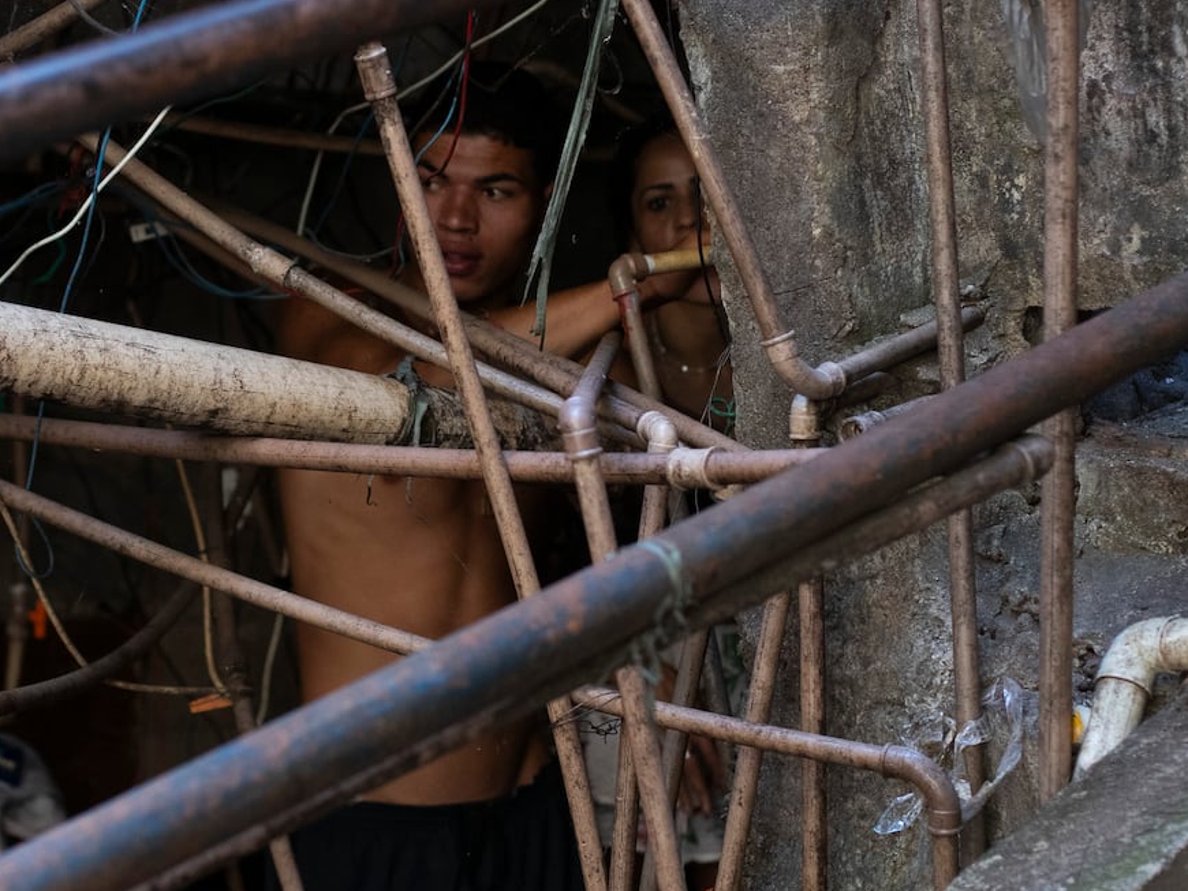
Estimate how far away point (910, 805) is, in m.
2.570
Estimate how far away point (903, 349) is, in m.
2.711
